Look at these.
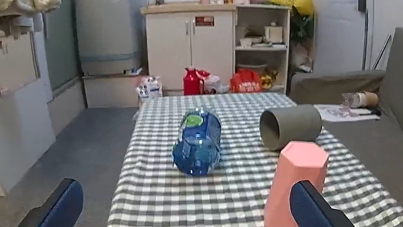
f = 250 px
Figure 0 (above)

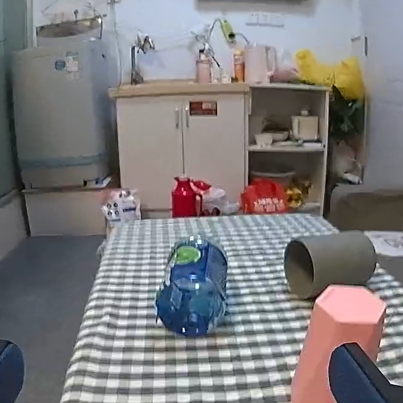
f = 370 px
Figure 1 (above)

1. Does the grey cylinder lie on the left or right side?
right
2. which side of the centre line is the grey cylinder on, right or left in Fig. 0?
right
